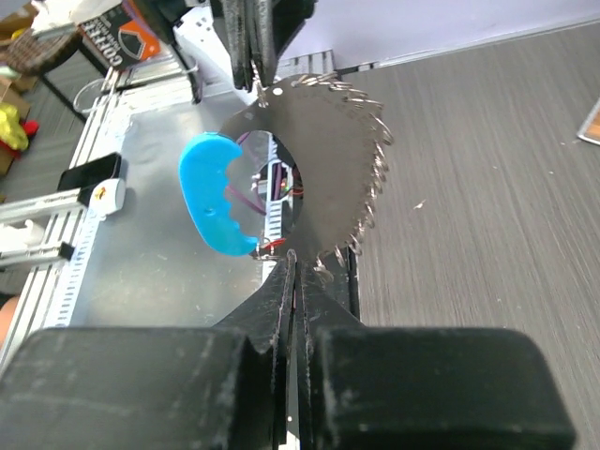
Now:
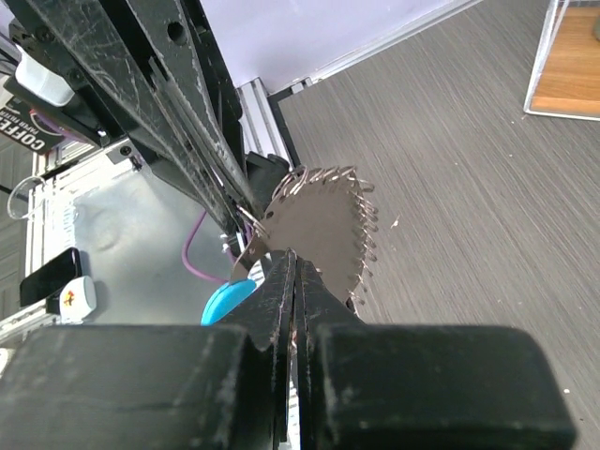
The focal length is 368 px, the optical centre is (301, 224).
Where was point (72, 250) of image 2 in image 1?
[116, 156]
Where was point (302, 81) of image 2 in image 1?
[370, 63]
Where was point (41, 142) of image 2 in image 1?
[119, 59]
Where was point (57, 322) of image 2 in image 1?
[82, 216]
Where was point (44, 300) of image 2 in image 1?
[79, 190]
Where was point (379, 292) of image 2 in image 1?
[384, 261]
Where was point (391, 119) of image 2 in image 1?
[444, 114]
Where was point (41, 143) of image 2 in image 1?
[119, 60]
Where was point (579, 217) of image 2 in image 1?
out of view
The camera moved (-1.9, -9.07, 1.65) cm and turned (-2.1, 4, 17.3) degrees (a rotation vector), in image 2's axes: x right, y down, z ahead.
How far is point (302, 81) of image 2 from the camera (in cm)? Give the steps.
Same point in image 1: (370, 63)
Lens distortion: small
With the camera's turn undone = (370, 63) rotated by (2.1, -4, -17.3) degrees = (292, 38)
Disparity in y = 38 - 81 = -43 px
Pixels from centre = 38 - 224 = -186 px
Depth = (focal length · move down - pixels from centre · move ahead) / disparity = (368 · (-9.07) - (-186) · 1.65) / (-43) = (-3337.76 - (-306.9)) / (-43) = -3030.86 / (-43) = 70.5 cm
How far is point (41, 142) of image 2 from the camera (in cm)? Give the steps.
Same point in image 1: (119, 59)
Lens distortion: small
With the camera's turn undone = (119, 59) rotated by (2.1, -4, -17.3) degrees = (37, 105)
Disparity in y = 105 - 142 = -37 px
Pixels from centre = 105 - 224 = -119 px
Depth = (focal length · move down - pixels from centre · move ahead) / disparity = (368 · (-9.07) - (-119) · 1.65) / (-37) = (-3337.76 - (-196.35)) / (-37) = -3141.41 / (-37) = 84.9 cm
